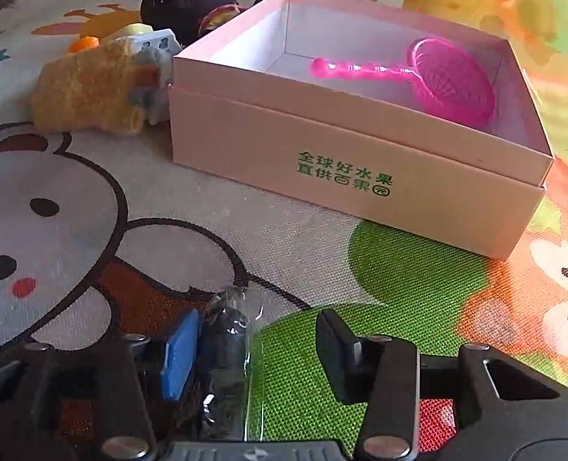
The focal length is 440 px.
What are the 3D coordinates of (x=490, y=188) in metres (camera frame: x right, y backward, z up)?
(0.099, -0.196, 0.019)

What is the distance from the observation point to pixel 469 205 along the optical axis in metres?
0.206

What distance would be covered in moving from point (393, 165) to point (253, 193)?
80 millimetres

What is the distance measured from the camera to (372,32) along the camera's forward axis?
34.5cm

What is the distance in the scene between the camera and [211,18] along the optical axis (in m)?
0.325

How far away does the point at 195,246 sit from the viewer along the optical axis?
21.3 centimetres

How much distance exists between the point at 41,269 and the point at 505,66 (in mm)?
348

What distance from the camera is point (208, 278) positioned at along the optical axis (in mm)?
200

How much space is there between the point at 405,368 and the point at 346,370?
0.019 metres

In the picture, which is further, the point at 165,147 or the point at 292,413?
the point at 165,147

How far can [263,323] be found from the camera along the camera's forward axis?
0.185m

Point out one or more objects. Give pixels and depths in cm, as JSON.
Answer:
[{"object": "box", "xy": [362, 175], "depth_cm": 21.5}, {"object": "bright pink plastic toy strainer", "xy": [445, 80], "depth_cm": 30.6}]

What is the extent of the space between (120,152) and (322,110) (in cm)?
13.4

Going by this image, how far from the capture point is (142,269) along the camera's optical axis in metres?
0.199

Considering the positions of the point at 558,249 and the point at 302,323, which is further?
the point at 558,249

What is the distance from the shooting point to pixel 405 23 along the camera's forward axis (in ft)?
1.088

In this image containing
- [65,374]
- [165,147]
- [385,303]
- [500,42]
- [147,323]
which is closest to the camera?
[65,374]

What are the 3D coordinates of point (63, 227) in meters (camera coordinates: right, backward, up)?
(-0.115, -0.211, 0.001)
